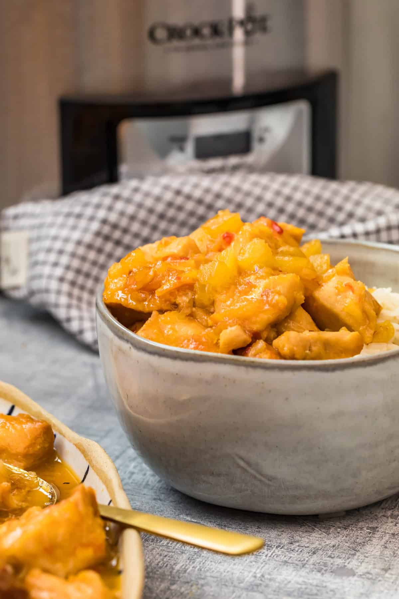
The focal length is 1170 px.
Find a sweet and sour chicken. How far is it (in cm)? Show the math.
Position in the image: (244, 294)
Edges: (108, 277), (378, 311)
Span in the image = √((378 − 108)² + (311 − 277)²) = 272 px
True span ≈ 13.4 cm
Distance from the camera = focal length × true span ÷ span in the image = 1170 × 13.4 ÷ 272 = 57.6 cm
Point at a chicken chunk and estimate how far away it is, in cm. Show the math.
Position in the image: (259, 301)
Edges: (210, 317), (302, 288)
Span in the image = √((302 − 210)² + (317 − 288)²) = 96 px
True span ≈ 4.6 cm
Distance from the camera = focal length × true span ÷ span in the image = 1170 × 4.6 ÷ 96 = 56.1 cm
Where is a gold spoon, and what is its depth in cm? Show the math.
Position in the image: (165, 525)
Edges: (7, 468), (258, 548)
Span in the image = √((258 − 7)² + (548 − 468)²) = 263 px
True span ≈ 11.0 cm
Distance from the camera = focal length × true span ÷ span in the image = 1170 × 11.0 ÷ 263 = 48.9 cm
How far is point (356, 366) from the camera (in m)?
0.523
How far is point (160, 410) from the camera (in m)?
0.551
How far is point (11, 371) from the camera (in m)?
0.785
